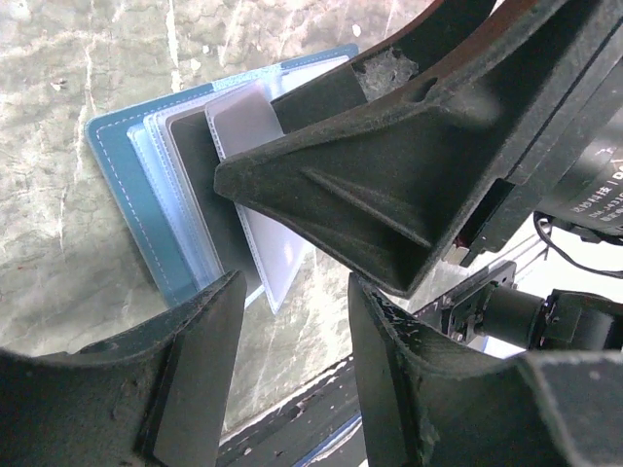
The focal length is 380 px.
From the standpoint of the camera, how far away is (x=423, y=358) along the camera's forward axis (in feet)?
0.237

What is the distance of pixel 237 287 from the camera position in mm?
134

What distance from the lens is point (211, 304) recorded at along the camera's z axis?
0.106m

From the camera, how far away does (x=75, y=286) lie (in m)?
0.146

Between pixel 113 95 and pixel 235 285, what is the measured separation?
0.085 m

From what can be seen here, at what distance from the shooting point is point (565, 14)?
7.8 cm

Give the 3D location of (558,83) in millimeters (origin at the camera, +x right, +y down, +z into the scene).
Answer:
(53, -33, 80)

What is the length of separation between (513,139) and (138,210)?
131mm

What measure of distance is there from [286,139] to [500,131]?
0.062 m

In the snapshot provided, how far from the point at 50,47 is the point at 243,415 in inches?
7.98

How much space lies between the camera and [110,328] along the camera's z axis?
0.521 ft

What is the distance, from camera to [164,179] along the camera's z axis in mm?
147

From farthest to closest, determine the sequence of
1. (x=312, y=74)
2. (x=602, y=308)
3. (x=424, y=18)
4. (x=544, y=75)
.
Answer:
(x=602, y=308) > (x=312, y=74) > (x=424, y=18) > (x=544, y=75)

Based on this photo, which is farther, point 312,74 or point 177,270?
point 312,74

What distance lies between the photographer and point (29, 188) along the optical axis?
12.9 centimetres

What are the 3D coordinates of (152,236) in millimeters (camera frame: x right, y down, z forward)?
(-65, 0, 156)

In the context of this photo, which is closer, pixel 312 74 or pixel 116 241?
pixel 116 241

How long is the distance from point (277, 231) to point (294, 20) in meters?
0.109

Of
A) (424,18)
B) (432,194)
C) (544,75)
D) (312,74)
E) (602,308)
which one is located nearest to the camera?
(544,75)

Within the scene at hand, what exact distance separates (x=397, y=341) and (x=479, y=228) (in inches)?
2.38

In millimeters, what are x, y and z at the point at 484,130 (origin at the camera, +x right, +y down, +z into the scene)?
(44, -27, 96)

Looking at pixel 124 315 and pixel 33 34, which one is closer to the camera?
pixel 33 34

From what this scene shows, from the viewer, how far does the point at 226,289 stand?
0.400 ft
